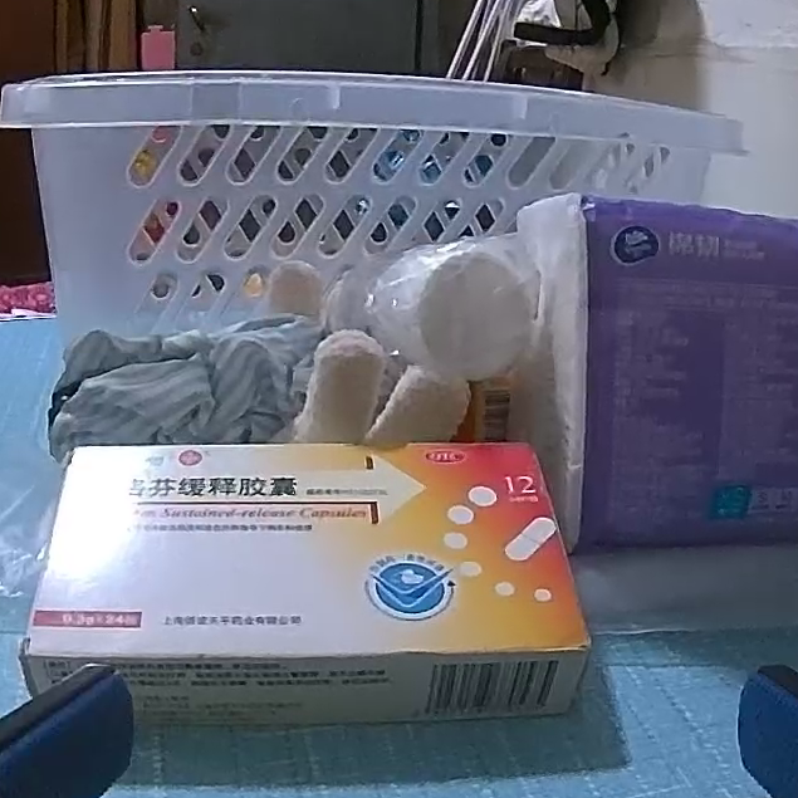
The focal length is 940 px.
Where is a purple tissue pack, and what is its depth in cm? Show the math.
Location: (737, 393)
Opposite edges: (725, 210), (736, 541)
Size in pixels = sqrt((736 - 725)^2 + (541 - 210)^2) = 331 px
Actual size: about 9.4 cm
Distance from the camera = focal length * actual size / size in pixels = 940 * 9.4 / 331 = 26.7 cm
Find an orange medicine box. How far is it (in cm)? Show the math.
Location: (277, 581)
Opposite edges: (39, 586), (571, 583)
Size in pixels = sqrt((571 - 39)^2 + (586 - 583)^2) = 532 px
Actual size: about 12.4 cm
Distance from the camera = focal length * actual size / size in pixels = 940 * 12.4 / 532 = 21.9 cm
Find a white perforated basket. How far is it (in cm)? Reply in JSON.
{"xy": [179, 184], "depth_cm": 29.4}
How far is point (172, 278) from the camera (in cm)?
31.4
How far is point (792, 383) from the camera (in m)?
0.254
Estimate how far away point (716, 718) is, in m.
0.219
